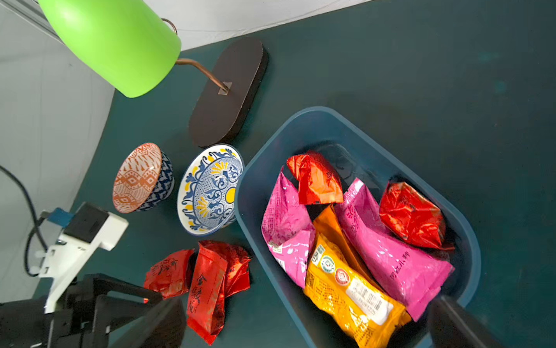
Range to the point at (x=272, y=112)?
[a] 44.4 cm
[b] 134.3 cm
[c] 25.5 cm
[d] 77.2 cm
a
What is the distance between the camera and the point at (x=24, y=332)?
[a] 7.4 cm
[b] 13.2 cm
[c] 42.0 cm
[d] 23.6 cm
d
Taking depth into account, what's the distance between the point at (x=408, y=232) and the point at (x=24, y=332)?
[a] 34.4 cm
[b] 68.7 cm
a
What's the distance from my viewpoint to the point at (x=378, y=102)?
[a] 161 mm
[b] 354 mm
b
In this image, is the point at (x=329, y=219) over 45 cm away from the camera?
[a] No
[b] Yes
a
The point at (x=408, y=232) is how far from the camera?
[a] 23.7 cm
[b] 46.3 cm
a
